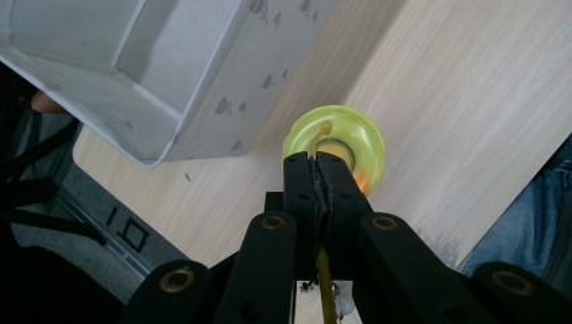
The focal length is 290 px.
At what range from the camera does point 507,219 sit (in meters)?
0.381

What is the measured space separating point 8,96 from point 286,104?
152.1cm

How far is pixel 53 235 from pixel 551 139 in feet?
5.886

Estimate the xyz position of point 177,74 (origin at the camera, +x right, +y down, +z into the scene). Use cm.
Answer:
(-16.7, -13.5, 45.0)

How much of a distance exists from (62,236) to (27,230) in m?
0.205

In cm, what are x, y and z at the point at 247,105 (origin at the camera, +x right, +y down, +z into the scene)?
(-4.4, -6.5, 33.7)

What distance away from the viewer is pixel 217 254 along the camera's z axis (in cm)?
45.9

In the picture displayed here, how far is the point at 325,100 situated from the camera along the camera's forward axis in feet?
1.310

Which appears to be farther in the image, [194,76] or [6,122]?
[6,122]

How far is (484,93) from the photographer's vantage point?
0.350m

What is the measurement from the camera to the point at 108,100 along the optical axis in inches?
13.45

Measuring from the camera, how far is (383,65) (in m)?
0.377

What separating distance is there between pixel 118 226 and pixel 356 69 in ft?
4.222

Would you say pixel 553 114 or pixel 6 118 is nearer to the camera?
pixel 553 114

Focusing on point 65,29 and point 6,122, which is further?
point 6,122

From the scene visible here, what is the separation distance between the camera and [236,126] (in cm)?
34.8

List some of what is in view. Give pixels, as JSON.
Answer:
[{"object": "disc toy", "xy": [351, 131]}]

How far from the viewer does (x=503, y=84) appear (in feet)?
1.131
